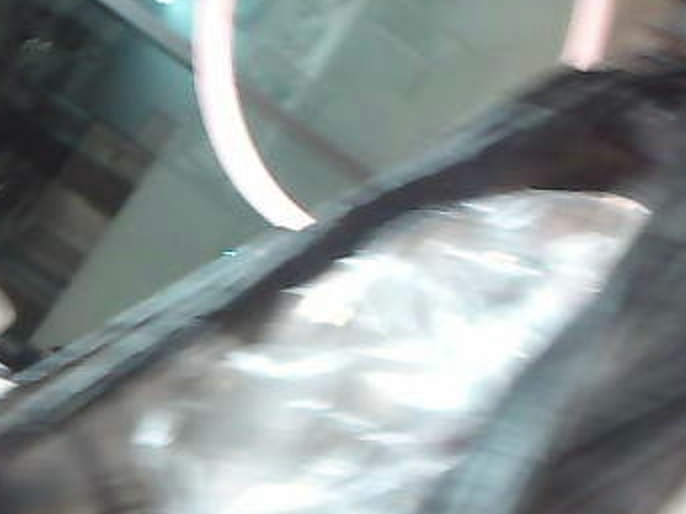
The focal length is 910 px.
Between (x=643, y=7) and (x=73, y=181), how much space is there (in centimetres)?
201.6

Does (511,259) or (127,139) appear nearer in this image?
(511,259)

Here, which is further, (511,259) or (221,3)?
(221,3)

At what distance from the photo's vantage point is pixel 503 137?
28.2 cm

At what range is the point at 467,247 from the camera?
0.274 m

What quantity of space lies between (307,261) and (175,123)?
110.51 inches

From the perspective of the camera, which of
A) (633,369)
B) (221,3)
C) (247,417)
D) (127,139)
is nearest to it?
(633,369)

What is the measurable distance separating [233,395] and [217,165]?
2.755m

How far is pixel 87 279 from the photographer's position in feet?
9.794

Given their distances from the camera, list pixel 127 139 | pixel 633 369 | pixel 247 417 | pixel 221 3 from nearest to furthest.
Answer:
pixel 633 369, pixel 247 417, pixel 221 3, pixel 127 139

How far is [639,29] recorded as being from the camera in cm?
301.6

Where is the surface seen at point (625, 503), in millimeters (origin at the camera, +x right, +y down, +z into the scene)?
(61, 53, 204)

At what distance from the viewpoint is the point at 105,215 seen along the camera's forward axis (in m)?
3.110

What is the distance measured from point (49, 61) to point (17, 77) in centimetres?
12.9

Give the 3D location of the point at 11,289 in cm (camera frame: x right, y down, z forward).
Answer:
(-116.1, 11.2, 315.9)

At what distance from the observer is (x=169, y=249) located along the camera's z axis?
2981 mm

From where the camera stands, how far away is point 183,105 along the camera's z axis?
309.0 centimetres

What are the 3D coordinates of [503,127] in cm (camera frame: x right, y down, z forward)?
(5.0, -4.1, 28.6)

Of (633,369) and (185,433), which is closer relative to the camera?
(633,369)

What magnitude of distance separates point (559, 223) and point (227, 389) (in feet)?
0.359

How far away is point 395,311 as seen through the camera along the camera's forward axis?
10.41 inches

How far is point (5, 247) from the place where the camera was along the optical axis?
3170mm

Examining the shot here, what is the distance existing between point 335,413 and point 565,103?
0.391ft
